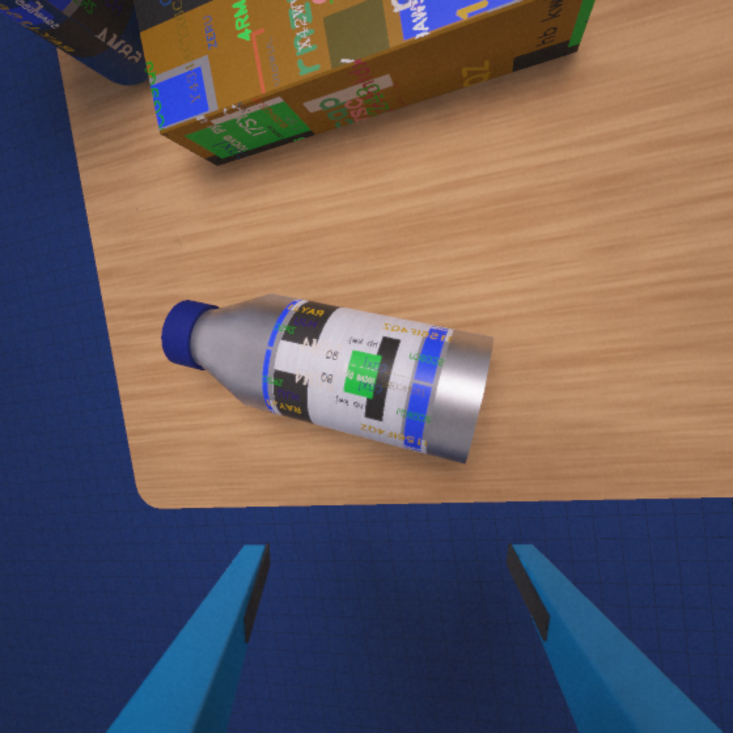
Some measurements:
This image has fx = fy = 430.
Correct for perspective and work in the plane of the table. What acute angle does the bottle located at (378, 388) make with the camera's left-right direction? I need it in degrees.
11°

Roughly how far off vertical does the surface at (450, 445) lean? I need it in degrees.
54°

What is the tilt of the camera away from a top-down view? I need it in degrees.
16°

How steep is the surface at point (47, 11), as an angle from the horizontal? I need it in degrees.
90°

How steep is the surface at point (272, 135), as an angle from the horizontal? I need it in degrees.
90°

